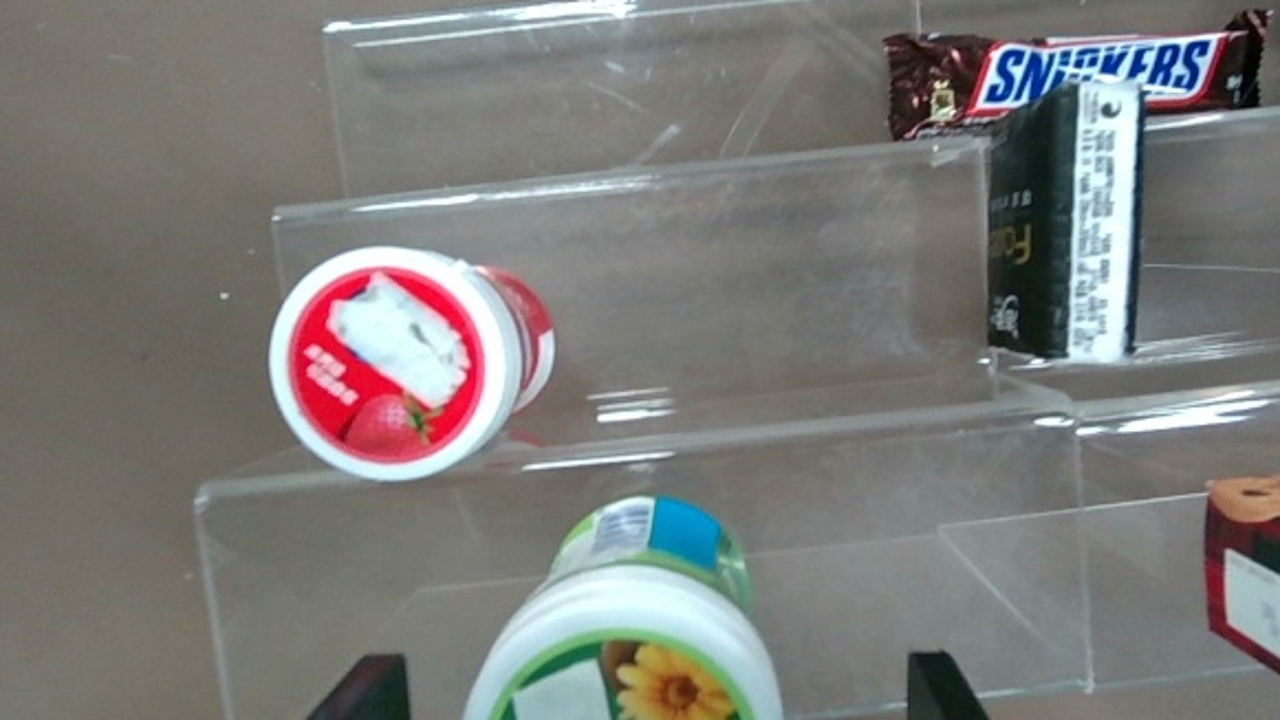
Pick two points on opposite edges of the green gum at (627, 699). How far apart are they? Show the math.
Actual size ≈ 5.1 cm
Edges: (468, 699), (780, 699)
Apparent size = 780 − 468 = 312 px
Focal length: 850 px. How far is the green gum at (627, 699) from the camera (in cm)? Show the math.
Distance = focal length × actual size / apparent size = 850 × 5.1 / 312 = 13.9 cm
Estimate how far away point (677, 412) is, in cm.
30.3
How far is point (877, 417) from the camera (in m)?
0.227
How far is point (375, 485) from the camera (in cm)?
21.9
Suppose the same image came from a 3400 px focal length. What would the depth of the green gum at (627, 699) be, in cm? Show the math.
Distance = focal length × actual size / apparent size = 3400 × 5.1 / 312 = 55.6 cm
